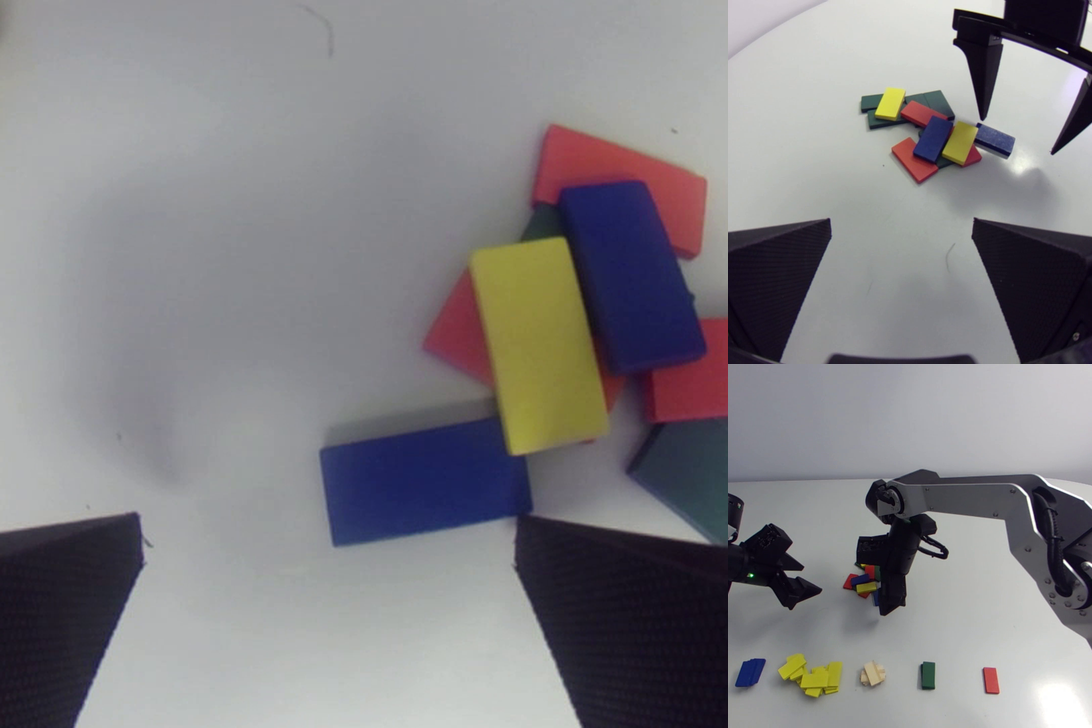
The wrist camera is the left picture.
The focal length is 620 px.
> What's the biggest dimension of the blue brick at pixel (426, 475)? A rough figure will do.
Approximately 42 mm.
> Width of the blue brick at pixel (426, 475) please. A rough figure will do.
About 21 mm, judging by the image.
